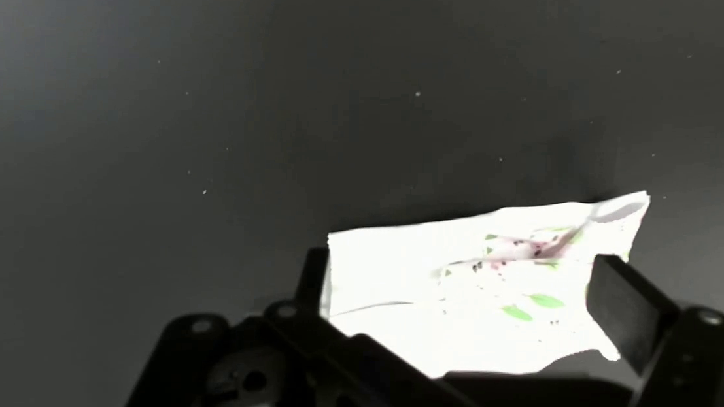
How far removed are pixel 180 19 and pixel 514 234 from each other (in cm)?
20.7

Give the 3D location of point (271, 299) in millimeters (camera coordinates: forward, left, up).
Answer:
(294, 56, -59)

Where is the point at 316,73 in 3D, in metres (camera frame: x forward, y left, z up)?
(0.228, 0.022, 0.061)

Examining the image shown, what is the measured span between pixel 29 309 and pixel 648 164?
14.38 inches

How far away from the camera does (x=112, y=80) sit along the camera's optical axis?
224 mm

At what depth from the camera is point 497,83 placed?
0.237 metres

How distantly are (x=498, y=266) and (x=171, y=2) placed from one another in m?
0.220

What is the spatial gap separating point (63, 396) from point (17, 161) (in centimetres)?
17.3

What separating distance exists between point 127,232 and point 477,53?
0.205 m

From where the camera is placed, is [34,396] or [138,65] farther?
[34,396]

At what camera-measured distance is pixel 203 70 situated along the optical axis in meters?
0.224

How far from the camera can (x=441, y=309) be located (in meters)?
0.302

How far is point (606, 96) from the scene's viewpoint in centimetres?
24.4

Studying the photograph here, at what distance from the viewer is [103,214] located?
25.7cm

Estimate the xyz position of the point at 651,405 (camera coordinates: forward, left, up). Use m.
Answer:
(0.076, -0.047, -0.033)

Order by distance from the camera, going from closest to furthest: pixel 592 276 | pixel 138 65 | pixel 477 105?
pixel 592 276 < pixel 138 65 < pixel 477 105

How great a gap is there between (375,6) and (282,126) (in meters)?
0.071

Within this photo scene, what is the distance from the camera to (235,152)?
0.245 meters

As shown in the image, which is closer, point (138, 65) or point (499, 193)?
point (138, 65)

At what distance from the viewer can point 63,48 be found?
0.215m

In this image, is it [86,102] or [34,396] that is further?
[34,396]

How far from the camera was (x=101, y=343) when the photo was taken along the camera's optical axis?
30.2 centimetres

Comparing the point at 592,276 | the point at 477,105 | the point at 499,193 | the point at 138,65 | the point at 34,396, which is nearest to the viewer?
the point at 592,276
